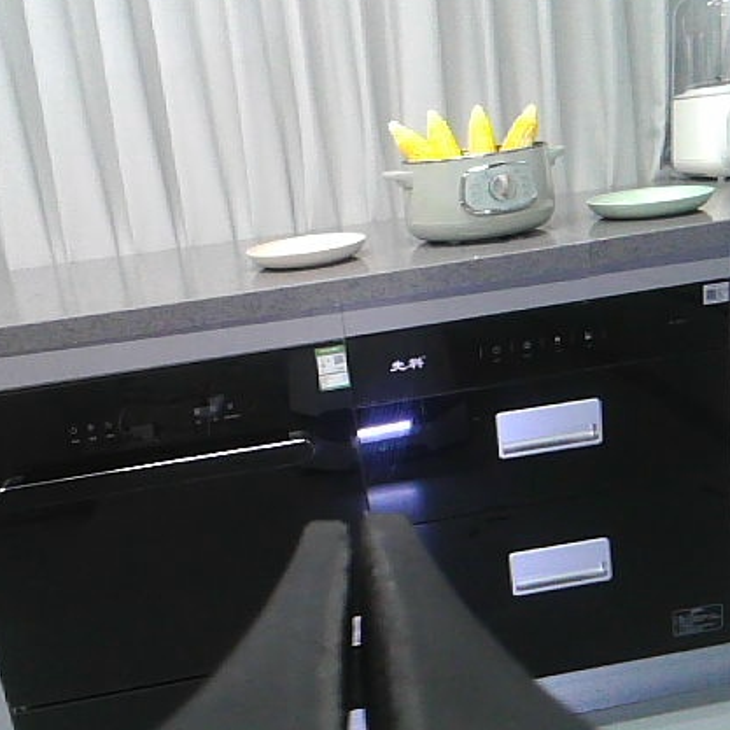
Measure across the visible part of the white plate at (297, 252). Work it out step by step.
True size ≈ 18.1 cm
Edges: (247, 258), (362, 245)
Size in the image = sqrt((362 - 247)^2 + (258 - 245)^2) = 116 px
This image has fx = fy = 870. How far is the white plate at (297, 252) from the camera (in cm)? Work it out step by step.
Distance from the camera = focal length * true size / size in the image = 870 * 18.1 / 116 = 135.8 cm
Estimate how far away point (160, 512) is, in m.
1.296
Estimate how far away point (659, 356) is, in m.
1.337
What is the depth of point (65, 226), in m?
1.808
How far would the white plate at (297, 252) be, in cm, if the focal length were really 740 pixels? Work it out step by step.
Distance from the camera = focal length * true size / size in the image = 740 * 18.1 / 116 = 115.5 cm
